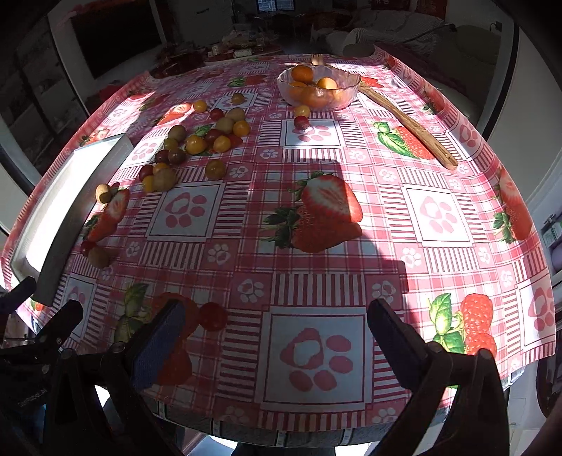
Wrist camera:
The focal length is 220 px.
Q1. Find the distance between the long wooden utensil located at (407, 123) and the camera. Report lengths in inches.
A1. 9.2 in

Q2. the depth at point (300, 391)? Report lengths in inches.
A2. 4.3 in

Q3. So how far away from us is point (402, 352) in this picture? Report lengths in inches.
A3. 2.6 in

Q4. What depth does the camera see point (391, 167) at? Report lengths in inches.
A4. 7.9 in

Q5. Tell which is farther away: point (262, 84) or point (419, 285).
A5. Point (262, 84)

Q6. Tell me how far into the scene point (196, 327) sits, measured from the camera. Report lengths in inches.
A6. 5.5 in

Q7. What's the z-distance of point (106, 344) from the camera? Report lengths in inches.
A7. 5.2 in

